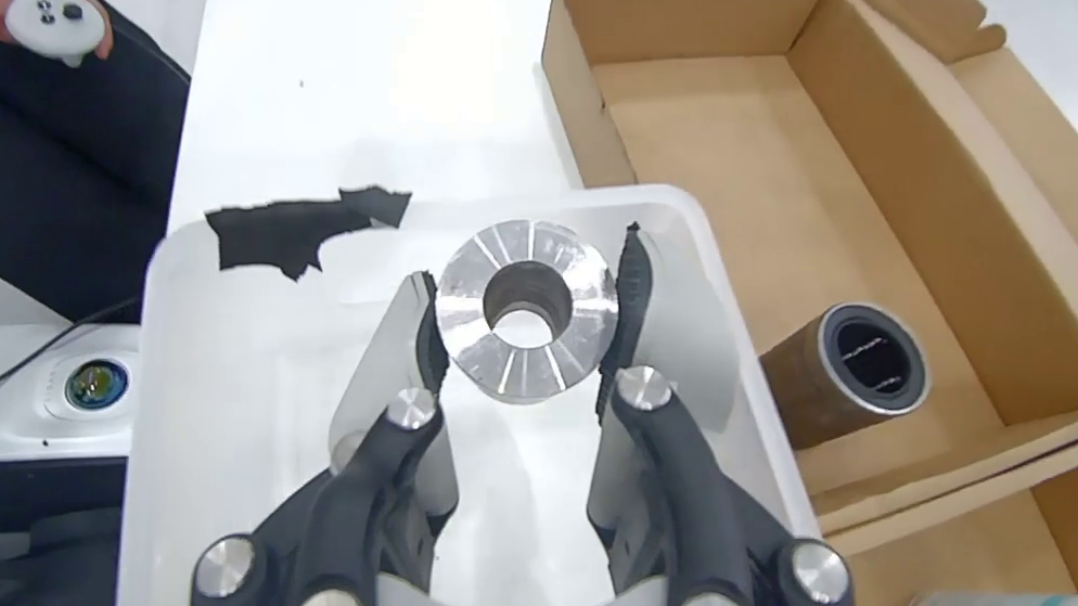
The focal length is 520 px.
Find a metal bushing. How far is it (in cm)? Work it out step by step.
Position in the image: (516, 266)
Opposite edges: (446, 348), (608, 267)
Apparent span = √((608 − 446)² + (348 − 267)²) = 181 px
Real span ≈ 3.9 cm
Depth = focal length × real span / apparent span = 520 × 3.9 / 181 = 11.2 cm
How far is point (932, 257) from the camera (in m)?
0.311
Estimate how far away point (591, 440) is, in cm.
25.2
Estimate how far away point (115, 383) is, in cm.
44.1
